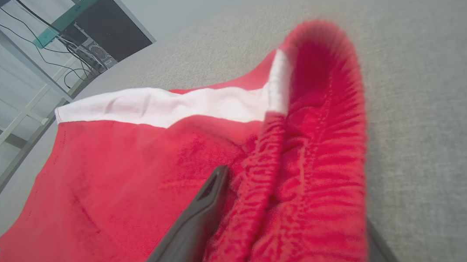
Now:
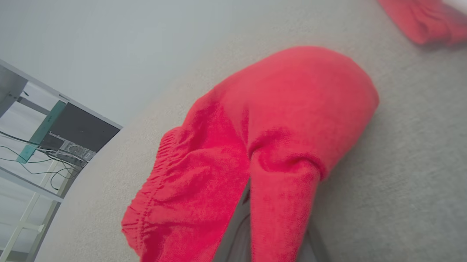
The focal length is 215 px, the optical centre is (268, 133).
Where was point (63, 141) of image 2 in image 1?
[86, 37]
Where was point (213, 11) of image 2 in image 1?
out of view
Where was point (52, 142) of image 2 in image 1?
[75, 35]
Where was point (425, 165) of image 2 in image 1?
out of view
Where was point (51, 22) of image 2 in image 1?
out of view
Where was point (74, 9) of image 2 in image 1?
out of view
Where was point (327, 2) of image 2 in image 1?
out of view
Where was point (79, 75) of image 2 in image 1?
out of view
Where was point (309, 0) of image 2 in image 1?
out of view
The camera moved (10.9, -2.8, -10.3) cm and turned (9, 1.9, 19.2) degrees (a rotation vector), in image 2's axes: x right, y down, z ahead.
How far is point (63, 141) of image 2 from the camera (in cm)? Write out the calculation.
In image 1: (86, 37)
Lens distortion: too large to triangulate
Depth ~ 102.8 cm
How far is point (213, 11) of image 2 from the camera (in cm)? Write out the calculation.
In image 1: out of view, so can't triangulate
Depth ~ 57.7 cm
